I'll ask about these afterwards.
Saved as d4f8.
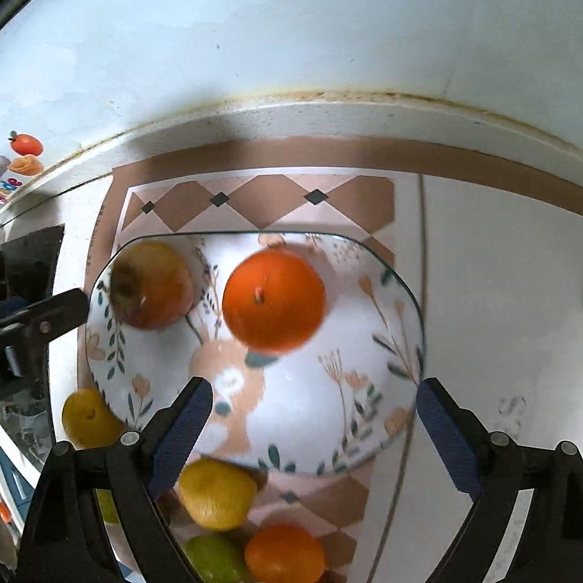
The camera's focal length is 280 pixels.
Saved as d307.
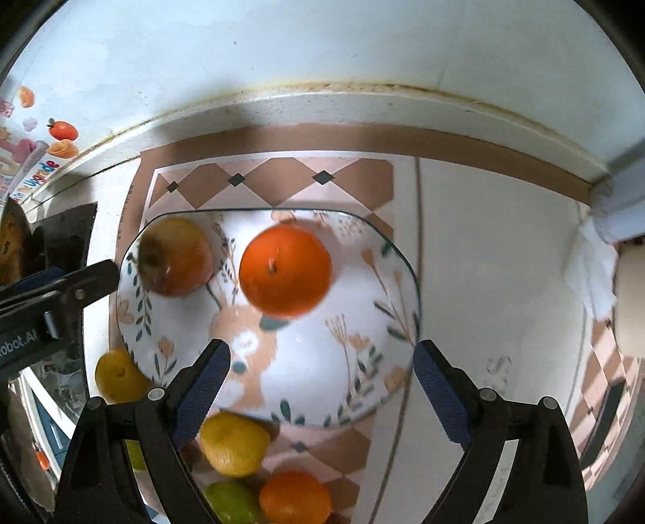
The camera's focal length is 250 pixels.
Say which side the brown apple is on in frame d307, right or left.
Left.
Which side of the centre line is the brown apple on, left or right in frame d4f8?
Left.
